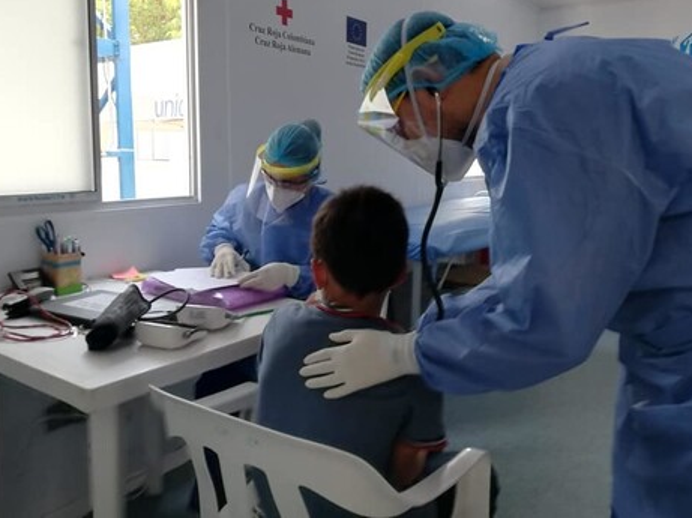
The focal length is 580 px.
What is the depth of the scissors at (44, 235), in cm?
169.5
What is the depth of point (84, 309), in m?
1.443
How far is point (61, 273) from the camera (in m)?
1.651
